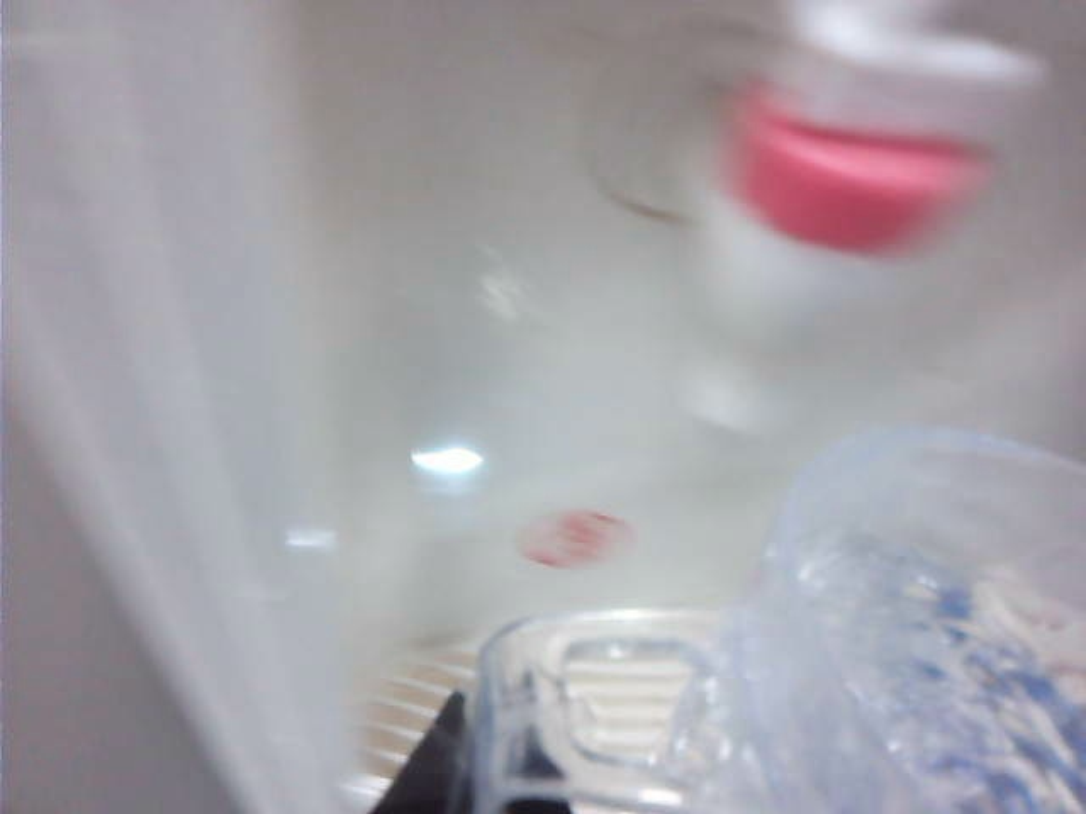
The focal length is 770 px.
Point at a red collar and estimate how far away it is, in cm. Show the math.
Position in the image: (849, 178)
Edge pixels: (832, 249), (864, 133)
Size in the image = sqrt((864 - 832)^2 + (249 - 133)^2) = 120 px
Physical size ≈ 1.2 cm
Depth = focal length * physical size / size in the image = 770 * 1.2 / 120 = 7.7 cm
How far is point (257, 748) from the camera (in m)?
0.193
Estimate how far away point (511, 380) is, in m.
0.164
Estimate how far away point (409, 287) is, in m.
0.142
